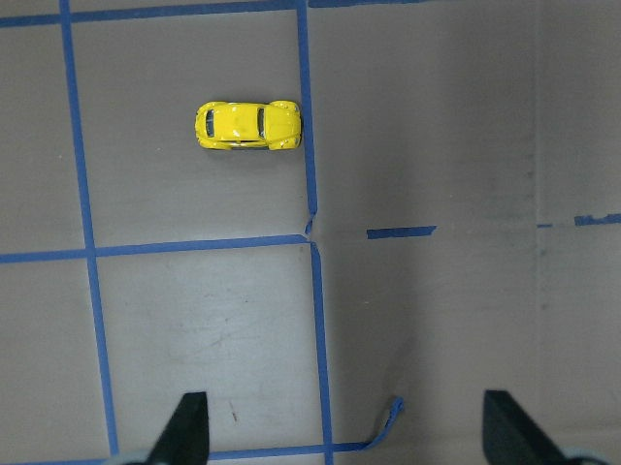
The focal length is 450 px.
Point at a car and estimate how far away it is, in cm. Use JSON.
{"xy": [227, 125], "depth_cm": 43.3}
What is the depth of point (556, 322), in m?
0.50
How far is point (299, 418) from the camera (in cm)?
50.6
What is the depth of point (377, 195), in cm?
48.1
